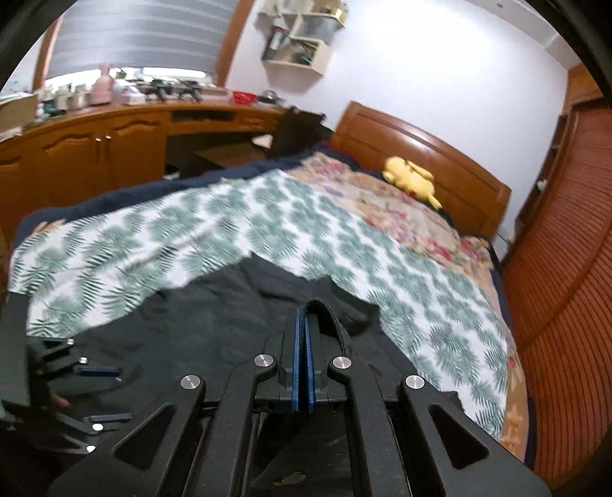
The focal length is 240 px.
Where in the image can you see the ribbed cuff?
[329,312]

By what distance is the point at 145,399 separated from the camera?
0.23m

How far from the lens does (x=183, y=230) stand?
0.57 metres

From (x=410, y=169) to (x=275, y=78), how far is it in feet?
5.10

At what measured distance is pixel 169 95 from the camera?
1006 millimetres

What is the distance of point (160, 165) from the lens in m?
1.09

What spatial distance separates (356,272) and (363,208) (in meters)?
0.55

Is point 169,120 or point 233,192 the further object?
point 169,120

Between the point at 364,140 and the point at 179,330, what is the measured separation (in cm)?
174.8

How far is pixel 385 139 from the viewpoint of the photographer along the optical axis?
153.0 centimetres

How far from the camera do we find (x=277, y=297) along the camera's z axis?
1.589ft

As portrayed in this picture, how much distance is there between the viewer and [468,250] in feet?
3.84

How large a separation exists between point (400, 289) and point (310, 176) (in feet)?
2.68

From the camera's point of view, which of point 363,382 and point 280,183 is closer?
point 363,382

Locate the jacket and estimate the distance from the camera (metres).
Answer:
[191, 325], 0.357 metres

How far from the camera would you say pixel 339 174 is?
140.6 cm

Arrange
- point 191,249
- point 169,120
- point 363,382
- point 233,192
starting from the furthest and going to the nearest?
point 169,120
point 233,192
point 191,249
point 363,382

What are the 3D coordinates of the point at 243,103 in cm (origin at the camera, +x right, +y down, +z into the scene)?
(-44.2, -118.4, 155.0)

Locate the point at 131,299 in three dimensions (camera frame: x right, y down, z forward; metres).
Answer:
(-0.322, 0.089, 0.361)
